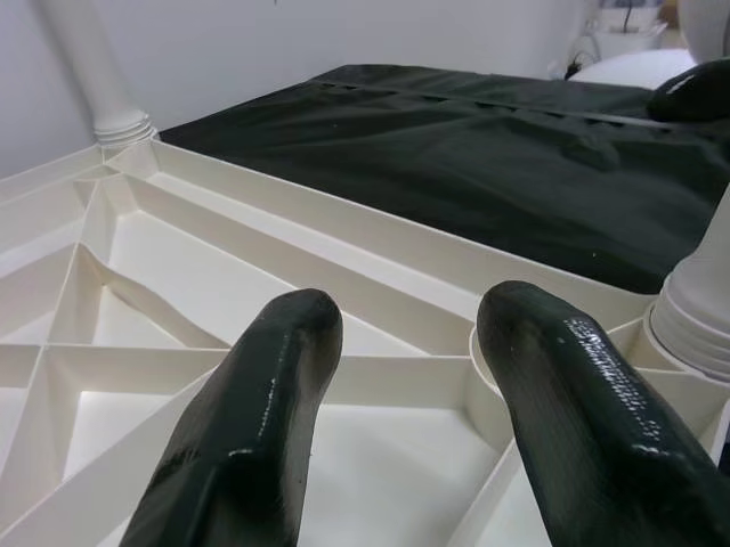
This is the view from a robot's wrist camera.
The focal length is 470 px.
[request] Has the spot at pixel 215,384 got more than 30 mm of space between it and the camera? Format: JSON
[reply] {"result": true}
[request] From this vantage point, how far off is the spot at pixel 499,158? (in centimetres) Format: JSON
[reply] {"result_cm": 40.9}
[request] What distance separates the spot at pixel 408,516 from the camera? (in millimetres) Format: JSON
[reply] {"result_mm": 148}
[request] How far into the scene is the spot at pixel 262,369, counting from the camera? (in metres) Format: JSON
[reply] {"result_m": 0.066}
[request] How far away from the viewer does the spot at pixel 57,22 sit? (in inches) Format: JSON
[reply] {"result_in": 15.0}
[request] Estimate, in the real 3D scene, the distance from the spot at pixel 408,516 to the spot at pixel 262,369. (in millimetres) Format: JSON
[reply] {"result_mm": 108}
